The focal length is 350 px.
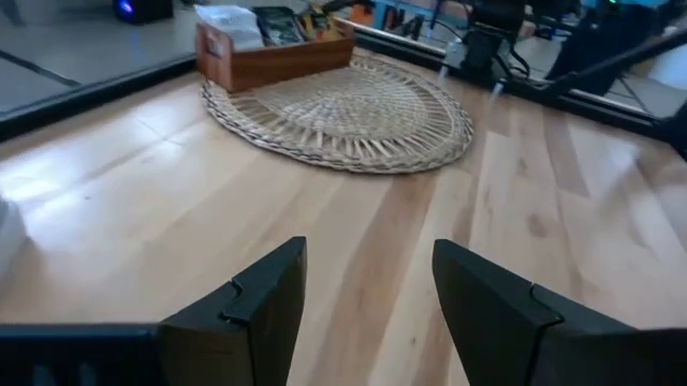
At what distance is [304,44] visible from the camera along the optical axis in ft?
1.635

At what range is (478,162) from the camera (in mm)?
431

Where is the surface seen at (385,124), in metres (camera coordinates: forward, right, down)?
(0.453, 0.052, -0.093)

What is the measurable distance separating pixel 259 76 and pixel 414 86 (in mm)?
264

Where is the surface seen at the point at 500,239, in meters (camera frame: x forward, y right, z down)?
(0.322, 0.144, 0.041)

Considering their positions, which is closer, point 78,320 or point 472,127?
point 78,320

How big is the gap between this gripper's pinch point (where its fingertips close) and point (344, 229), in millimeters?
187

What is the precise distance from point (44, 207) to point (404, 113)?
408 mm

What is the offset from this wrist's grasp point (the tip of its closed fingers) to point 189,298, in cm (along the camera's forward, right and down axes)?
(11.2, -11.0, 4.7)

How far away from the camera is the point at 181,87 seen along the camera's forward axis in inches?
17.32

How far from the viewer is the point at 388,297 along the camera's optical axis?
0.250 m

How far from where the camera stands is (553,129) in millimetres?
563

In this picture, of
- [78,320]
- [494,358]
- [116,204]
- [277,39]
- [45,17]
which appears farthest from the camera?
[45,17]

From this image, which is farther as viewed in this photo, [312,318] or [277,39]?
[277,39]

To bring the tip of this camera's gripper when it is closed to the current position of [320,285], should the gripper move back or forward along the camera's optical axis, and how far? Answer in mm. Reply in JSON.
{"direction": "forward", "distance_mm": 139}

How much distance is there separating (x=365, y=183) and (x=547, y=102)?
48.6 centimetres

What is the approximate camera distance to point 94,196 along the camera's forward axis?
27.4cm

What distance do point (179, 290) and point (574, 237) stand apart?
358mm

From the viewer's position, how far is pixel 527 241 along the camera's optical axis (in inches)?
12.89

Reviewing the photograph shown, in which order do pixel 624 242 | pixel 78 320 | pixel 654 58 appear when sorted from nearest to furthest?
pixel 78 320 → pixel 624 242 → pixel 654 58

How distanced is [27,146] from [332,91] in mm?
348

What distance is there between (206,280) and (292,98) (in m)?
0.299

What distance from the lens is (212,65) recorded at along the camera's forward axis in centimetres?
45.3

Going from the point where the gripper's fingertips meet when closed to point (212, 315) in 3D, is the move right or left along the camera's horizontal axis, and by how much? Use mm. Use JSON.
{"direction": "left", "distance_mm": 33}

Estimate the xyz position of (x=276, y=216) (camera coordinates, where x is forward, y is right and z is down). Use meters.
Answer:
(0.294, -0.059, 0.017)

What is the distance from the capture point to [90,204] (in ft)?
0.878

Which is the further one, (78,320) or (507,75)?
(507,75)
